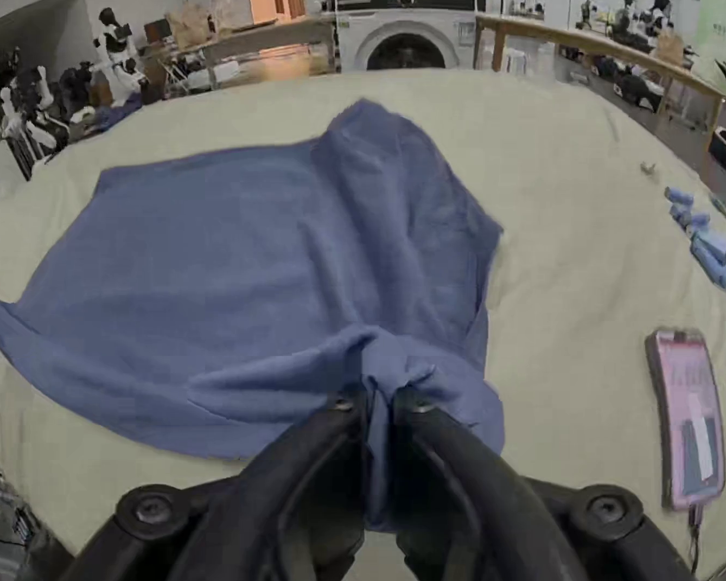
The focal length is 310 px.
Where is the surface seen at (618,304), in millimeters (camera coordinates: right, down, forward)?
(240, 21, 227)

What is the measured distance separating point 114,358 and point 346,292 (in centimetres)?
23.1

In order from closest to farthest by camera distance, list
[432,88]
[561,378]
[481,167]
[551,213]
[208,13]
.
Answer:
[561,378] → [551,213] → [481,167] → [432,88] → [208,13]

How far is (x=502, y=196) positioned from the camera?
331 mm

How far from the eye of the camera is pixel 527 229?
0.966 ft

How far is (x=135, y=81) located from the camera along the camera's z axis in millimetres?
2371

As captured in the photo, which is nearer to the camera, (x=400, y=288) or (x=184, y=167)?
(x=400, y=288)

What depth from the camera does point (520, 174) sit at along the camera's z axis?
0.357 meters

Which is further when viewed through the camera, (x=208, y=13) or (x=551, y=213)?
(x=208, y=13)

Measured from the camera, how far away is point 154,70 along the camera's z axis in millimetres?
2940

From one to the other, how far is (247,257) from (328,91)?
57.4cm

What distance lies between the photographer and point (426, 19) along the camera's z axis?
88.4 cm

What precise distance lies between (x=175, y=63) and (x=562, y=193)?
4.873m

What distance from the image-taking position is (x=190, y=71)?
9.473 feet

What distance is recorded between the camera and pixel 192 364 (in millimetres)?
225

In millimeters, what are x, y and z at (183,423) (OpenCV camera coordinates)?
(-119, 92, 174)

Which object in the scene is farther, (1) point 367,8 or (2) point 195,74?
(2) point 195,74

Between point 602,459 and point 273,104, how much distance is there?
2.690ft

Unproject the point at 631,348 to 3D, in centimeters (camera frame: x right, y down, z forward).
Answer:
(23.2, 6.0, 19.9)

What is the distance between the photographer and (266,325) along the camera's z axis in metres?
0.249

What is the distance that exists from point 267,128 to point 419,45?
0.966 metres

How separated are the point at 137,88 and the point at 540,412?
13.972 feet

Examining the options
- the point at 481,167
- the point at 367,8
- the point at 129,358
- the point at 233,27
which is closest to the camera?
the point at 129,358
